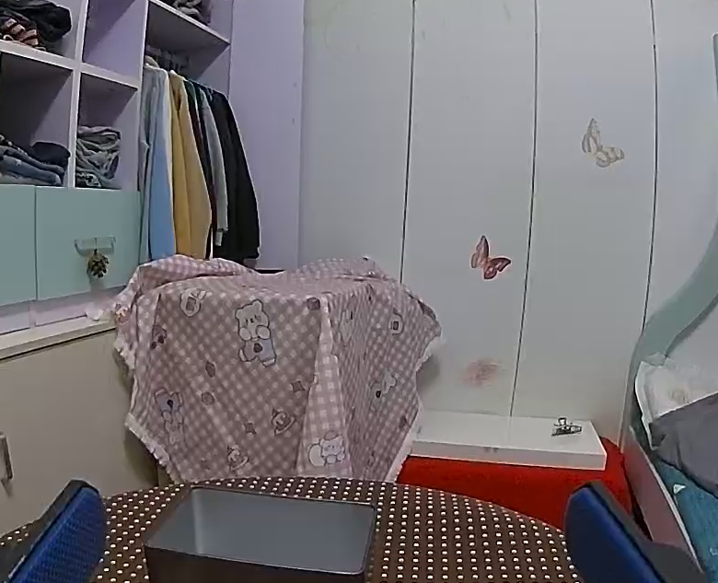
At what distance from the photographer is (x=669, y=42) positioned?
1.497m

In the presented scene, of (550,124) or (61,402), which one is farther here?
(550,124)

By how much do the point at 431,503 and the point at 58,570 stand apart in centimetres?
47.4

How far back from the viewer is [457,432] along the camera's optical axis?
160.7 cm

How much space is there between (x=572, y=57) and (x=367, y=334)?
42.34 inches

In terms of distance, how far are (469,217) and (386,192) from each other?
0.269 metres

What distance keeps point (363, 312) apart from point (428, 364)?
1.790 ft

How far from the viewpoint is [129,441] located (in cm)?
118.5

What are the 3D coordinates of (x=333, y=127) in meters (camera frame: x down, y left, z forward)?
(-0.530, 0.078, 1.797)

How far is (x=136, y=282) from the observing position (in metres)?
1.214

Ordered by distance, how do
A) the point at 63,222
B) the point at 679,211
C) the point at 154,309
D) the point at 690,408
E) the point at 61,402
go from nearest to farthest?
the point at 61,402 < the point at 63,222 < the point at 154,309 < the point at 690,408 < the point at 679,211

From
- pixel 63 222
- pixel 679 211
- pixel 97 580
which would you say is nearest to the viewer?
pixel 97 580

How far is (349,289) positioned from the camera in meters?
1.270

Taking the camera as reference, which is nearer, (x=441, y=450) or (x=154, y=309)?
(x=154, y=309)

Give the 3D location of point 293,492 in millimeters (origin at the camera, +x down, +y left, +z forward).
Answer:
(199, 64, 541)

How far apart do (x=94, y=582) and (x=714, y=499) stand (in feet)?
3.951

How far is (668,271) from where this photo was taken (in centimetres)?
157.9

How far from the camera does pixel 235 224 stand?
1.648 meters

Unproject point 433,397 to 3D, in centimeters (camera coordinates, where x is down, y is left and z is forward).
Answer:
(33.6, -23.8, 180.0)

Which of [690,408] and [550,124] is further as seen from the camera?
[550,124]

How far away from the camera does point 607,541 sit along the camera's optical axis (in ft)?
0.289

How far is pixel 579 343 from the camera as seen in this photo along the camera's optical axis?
1.672 meters

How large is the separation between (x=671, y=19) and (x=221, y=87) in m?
1.491
